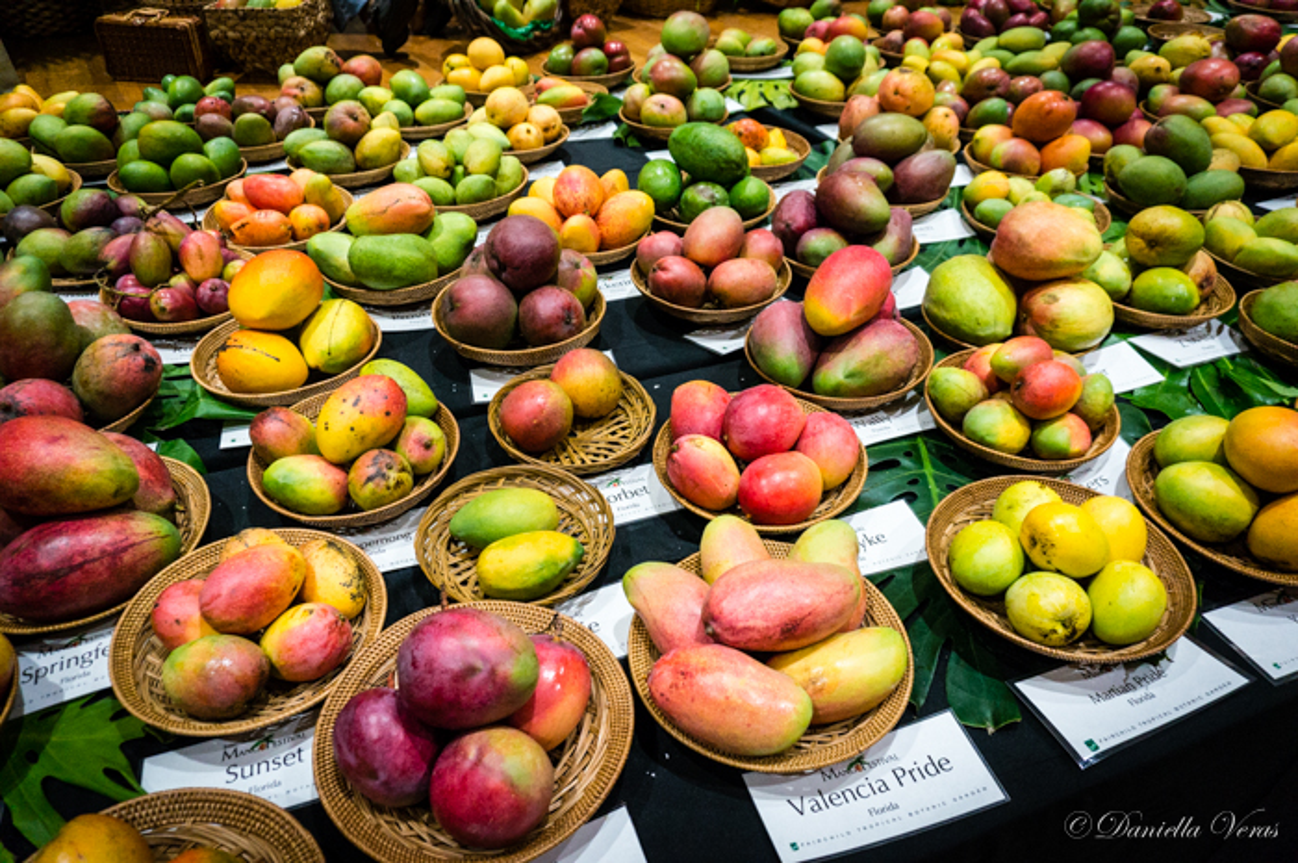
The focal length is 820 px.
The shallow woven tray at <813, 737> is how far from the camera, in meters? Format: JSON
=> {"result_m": 0.785}
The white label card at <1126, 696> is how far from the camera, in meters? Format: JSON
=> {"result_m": 0.861}
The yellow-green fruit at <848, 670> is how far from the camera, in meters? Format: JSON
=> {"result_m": 0.766}
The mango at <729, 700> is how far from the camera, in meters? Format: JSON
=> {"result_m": 0.733}
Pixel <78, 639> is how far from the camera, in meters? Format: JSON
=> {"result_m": 0.899}
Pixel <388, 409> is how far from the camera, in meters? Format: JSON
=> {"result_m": 1.029}
